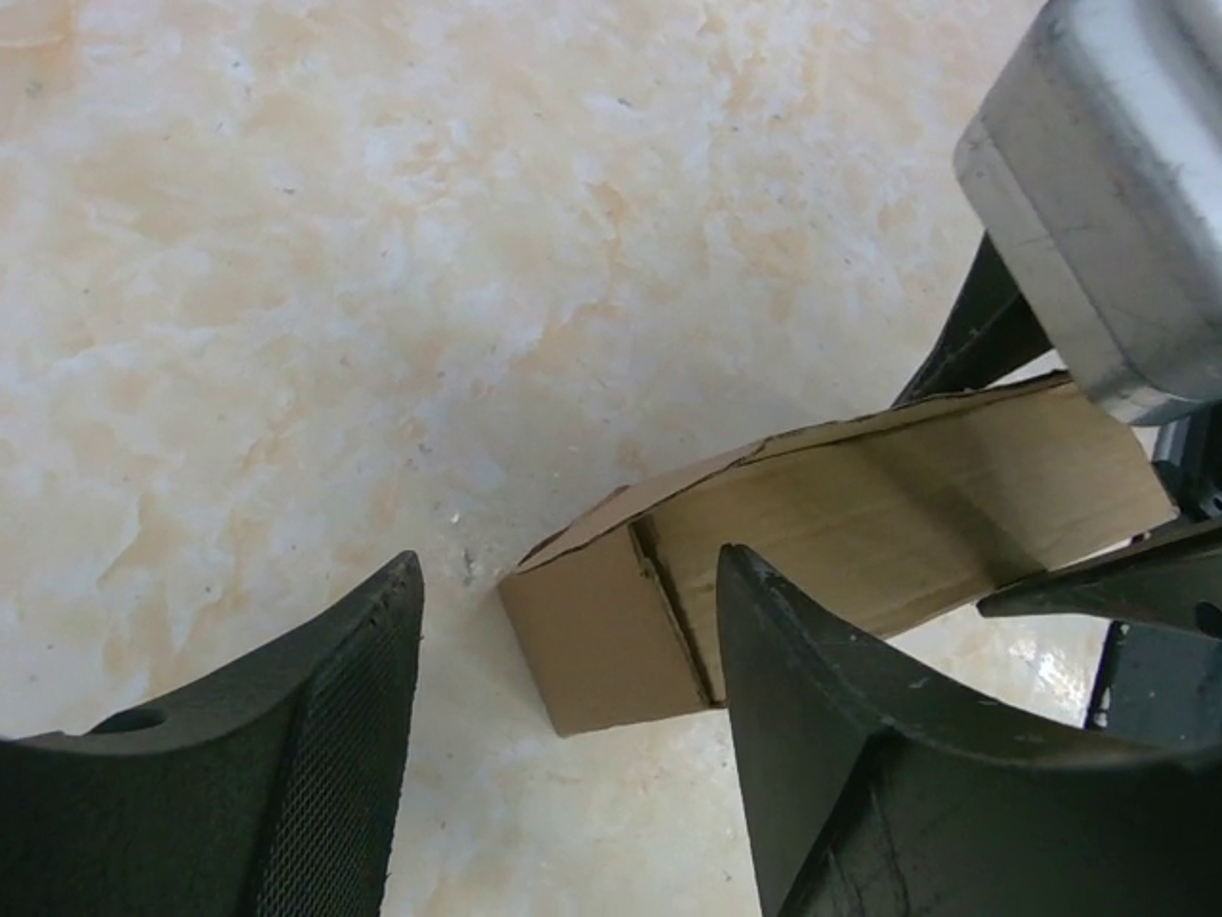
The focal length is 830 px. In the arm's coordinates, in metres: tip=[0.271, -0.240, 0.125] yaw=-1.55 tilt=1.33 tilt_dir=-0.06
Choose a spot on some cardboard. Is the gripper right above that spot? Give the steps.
Cardboard: pixel (913, 505)
Spot straight below the gripper: (458, 678)
Offset right in the picture ≈ 0.097 m
Offset up in the picture ≈ 0.032 m
Picture right, in the arm's axes = (cos(yaw), sin(yaw)) = (cos(-1.55), sin(-1.55)) = (0.021, -1.000)
Picture up, in the arm's axes = (-sin(yaw), cos(yaw)) = (1.000, 0.021)
Move = offset right × picture right + offset up × picture up = 0.097 × (0.021, -1.000) + 0.032 × (1.000, 0.021) = (0.034, -0.096) m
New position = tip + move = (0.271, -0.240) + (0.034, -0.096) = (0.305, -0.336) m
Length of the move = √(0.034² + (-0.096)²) = 0.102 m
Lined up (within 0.02 m)? 0.102 ≥ 0.02, so no
